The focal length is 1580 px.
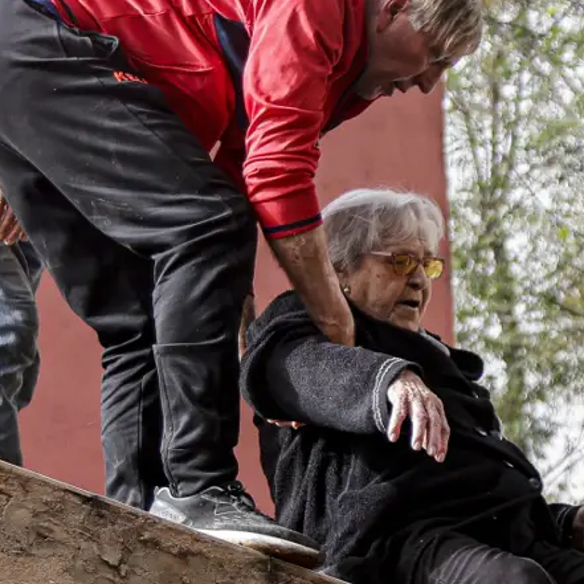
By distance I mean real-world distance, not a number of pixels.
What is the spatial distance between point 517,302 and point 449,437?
6.81 metres

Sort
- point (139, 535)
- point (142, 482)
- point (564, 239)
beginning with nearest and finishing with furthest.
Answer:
point (139, 535) → point (142, 482) → point (564, 239)

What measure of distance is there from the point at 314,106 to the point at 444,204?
445 centimetres

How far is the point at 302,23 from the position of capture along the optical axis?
9.67 feet

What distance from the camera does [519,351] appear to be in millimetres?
9607

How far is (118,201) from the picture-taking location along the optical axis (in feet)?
9.82

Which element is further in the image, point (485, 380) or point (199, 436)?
point (485, 380)

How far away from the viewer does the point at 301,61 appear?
2.93m

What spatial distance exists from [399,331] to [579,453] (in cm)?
599

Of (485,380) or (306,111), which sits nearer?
(306,111)

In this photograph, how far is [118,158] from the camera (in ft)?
9.81

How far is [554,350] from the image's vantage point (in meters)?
9.41

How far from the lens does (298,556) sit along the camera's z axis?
2798 mm

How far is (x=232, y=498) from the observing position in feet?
9.52

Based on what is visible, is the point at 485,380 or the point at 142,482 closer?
the point at 142,482

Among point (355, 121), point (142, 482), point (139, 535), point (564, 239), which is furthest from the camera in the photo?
point (564, 239)

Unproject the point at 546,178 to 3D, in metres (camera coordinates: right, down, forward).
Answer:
(1.63, -0.73, 10.13)

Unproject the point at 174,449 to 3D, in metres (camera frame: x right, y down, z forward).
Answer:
(-0.22, 0.29, 2.93)

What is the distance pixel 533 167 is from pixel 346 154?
3563mm

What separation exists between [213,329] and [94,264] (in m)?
0.37

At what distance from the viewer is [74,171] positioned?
9.90 ft

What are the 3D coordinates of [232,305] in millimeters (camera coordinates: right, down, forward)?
(-111, 25, 2947)

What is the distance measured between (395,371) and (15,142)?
2.82 ft
